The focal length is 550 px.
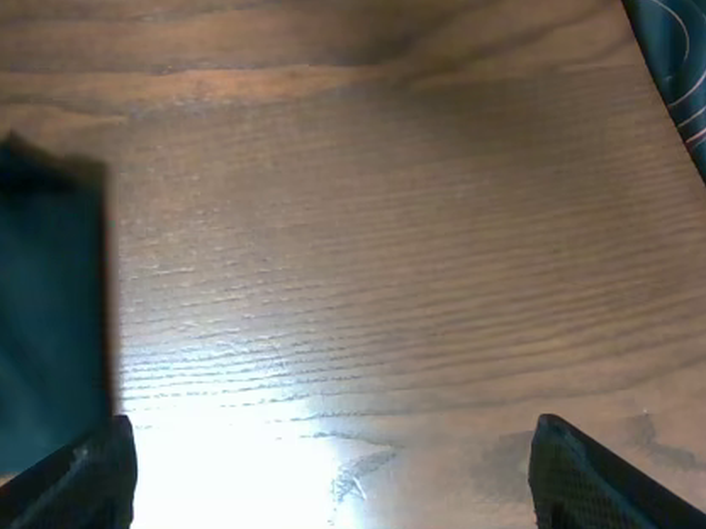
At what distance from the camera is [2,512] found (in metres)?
0.061

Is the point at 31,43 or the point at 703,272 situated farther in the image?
the point at 703,272

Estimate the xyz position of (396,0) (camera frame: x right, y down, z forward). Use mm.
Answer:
(21, -130, 270)

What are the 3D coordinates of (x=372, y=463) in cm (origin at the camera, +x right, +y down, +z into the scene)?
(1.0, 10.2, 28.3)

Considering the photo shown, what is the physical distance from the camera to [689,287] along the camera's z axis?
0.959 ft

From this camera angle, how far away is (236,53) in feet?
0.869

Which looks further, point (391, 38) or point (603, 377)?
point (603, 377)

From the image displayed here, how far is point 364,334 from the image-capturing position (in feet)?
0.915

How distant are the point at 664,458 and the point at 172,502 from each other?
258mm

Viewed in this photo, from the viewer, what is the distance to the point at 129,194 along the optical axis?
26.4cm

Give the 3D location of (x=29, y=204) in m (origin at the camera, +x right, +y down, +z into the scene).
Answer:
(-0.154, -0.029, 0.254)

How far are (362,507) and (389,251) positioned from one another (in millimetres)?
133

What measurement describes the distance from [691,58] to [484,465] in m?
0.224

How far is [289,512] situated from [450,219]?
0.559 feet

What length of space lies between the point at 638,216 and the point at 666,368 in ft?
0.268

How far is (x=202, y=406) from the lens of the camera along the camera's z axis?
10.78 inches

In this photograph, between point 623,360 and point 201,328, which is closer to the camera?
point 201,328

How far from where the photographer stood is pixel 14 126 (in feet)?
0.844

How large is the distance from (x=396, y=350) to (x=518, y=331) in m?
0.064

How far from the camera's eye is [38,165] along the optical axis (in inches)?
10.21

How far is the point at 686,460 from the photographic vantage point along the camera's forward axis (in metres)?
0.298
